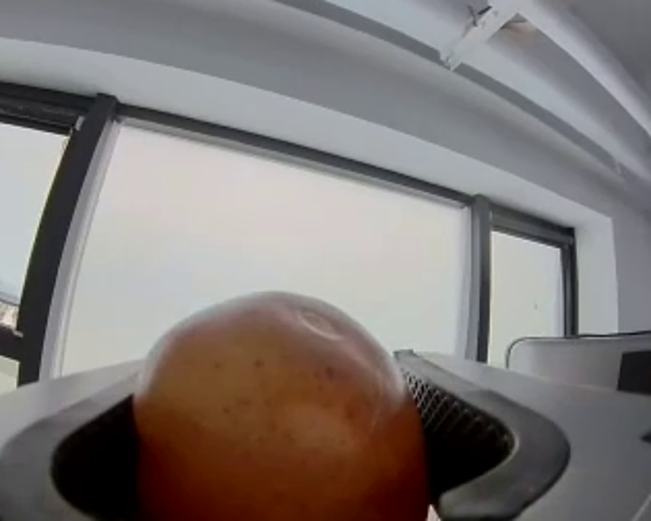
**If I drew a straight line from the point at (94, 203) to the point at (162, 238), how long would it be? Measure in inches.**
~10.2 inches

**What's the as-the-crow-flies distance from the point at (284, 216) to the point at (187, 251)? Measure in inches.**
~14.5 inches

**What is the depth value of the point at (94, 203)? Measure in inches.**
~33.3 inches

